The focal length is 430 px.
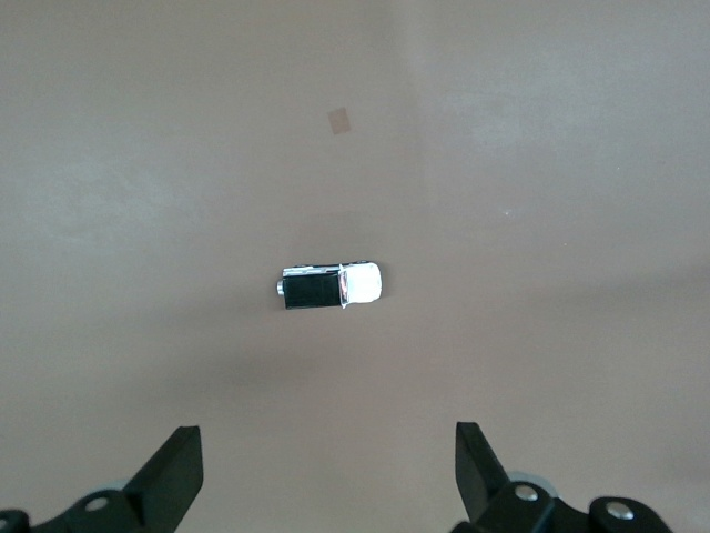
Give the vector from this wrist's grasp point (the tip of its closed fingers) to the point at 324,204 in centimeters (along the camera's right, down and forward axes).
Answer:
(-3.3, -14.7, 38.9)

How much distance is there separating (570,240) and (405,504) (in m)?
0.443

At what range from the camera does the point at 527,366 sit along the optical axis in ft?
1.922

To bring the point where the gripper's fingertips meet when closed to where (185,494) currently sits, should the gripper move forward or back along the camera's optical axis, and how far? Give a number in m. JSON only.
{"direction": "back", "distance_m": 0.027}

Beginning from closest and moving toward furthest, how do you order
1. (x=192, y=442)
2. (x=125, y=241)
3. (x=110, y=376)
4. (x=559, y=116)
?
(x=192, y=442), (x=559, y=116), (x=125, y=241), (x=110, y=376)

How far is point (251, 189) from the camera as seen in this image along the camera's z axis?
0.550 meters

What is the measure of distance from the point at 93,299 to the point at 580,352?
2.188 ft

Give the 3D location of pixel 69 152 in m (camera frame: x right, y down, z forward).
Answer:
(-0.370, -0.152, 0.545)

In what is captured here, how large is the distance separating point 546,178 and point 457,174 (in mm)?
111

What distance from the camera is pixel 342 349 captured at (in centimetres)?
59.1

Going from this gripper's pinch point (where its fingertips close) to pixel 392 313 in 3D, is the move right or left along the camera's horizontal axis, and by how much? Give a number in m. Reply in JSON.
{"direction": "right", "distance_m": 0.056}

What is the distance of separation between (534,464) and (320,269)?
418mm

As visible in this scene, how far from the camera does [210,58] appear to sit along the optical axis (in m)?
0.519

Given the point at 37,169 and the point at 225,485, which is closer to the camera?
the point at 37,169

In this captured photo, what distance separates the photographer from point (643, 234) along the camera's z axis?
547mm

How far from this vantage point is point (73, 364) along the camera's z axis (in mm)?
602

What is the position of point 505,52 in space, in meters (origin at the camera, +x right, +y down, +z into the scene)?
(0.175, -0.261, 0.510)

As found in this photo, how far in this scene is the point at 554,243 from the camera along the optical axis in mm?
552

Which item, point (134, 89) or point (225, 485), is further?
point (225, 485)

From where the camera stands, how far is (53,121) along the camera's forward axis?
0.538m

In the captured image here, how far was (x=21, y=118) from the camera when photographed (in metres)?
0.539

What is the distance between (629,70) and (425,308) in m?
0.378

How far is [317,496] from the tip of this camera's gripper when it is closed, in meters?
0.545

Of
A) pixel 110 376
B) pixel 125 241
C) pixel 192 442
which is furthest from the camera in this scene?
pixel 110 376

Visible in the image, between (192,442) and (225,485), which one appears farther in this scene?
(225,485)

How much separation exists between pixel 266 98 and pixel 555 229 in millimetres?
399

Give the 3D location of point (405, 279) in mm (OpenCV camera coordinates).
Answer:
(62, 10, 569)
